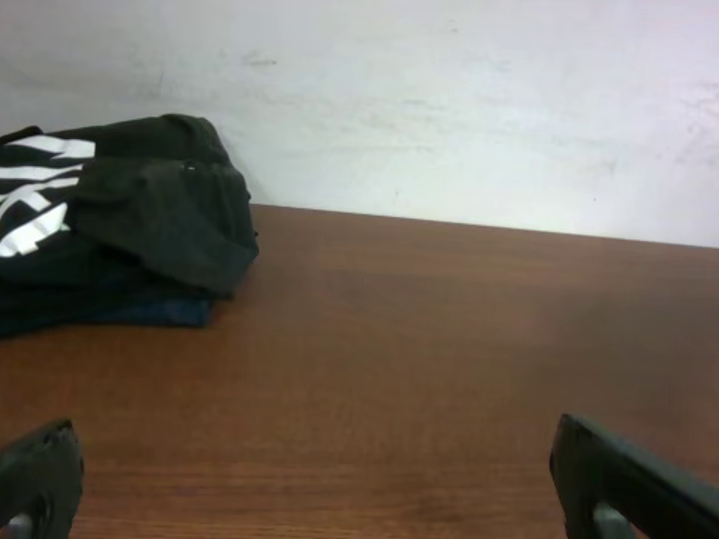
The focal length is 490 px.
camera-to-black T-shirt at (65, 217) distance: 34.1 cm
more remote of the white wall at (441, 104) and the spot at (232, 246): the white wall at (441, 104)
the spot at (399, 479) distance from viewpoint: 29.6 cm
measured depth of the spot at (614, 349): 46.0 cm
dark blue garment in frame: yep
